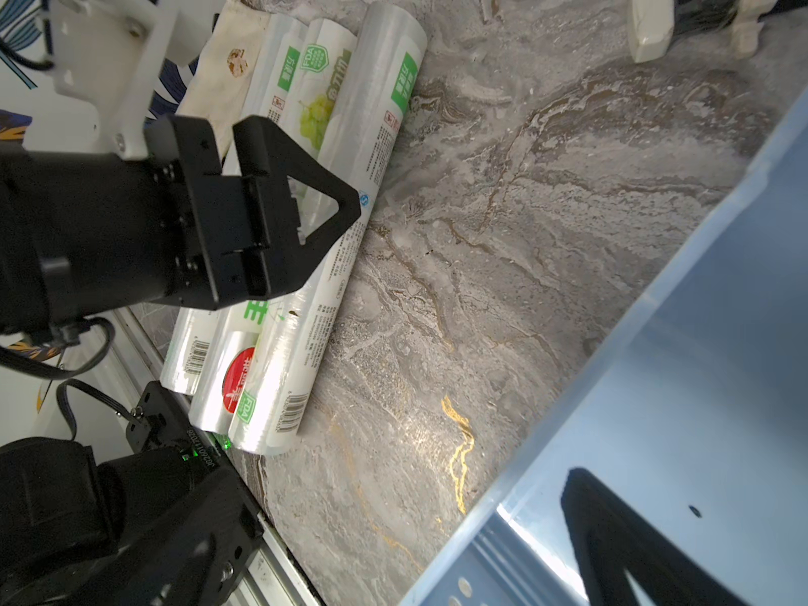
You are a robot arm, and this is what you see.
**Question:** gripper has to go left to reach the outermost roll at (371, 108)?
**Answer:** Yes

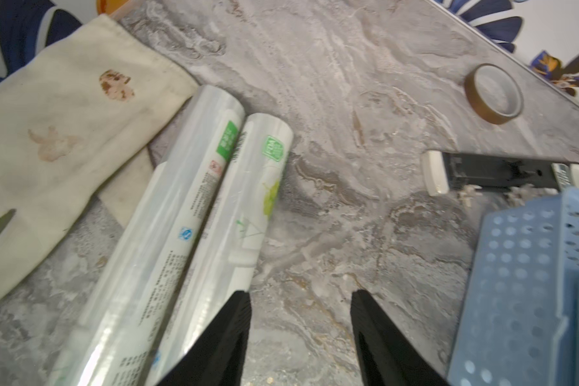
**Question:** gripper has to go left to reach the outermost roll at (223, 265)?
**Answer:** Yes

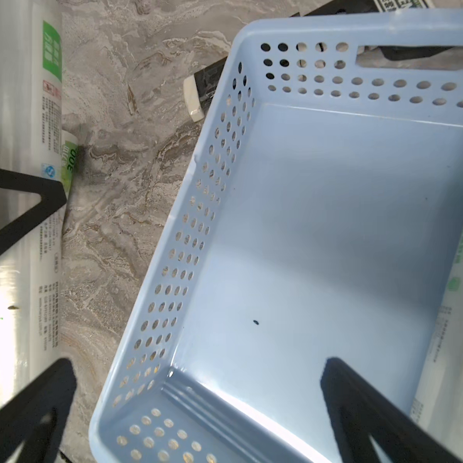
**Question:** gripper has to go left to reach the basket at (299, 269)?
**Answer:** No

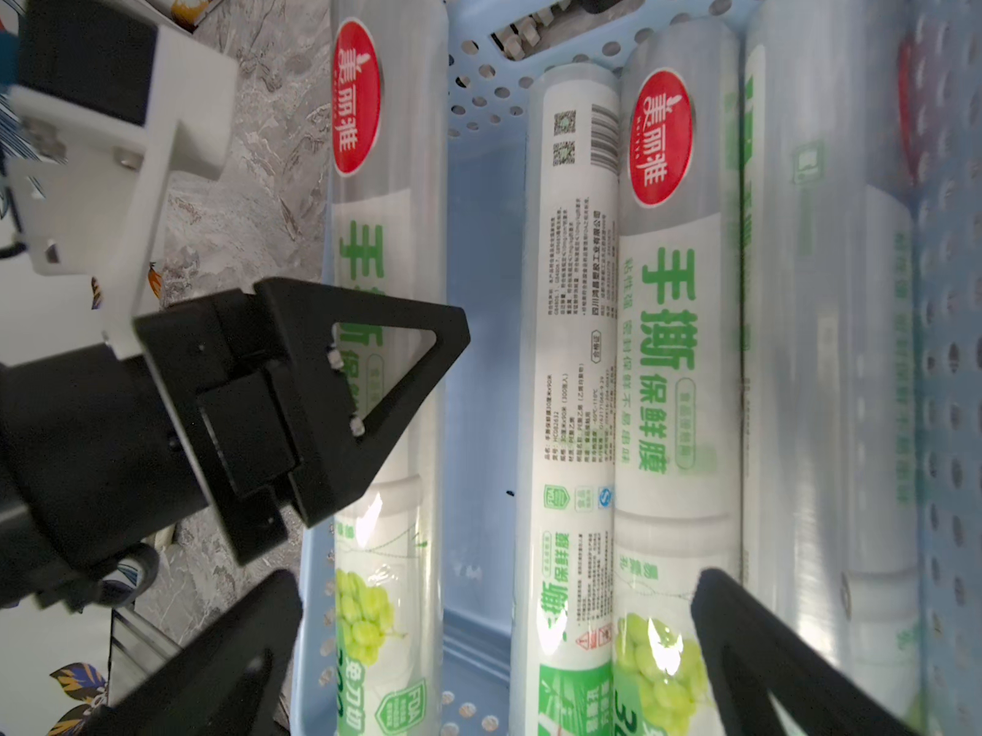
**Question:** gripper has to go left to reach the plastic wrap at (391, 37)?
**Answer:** Yes

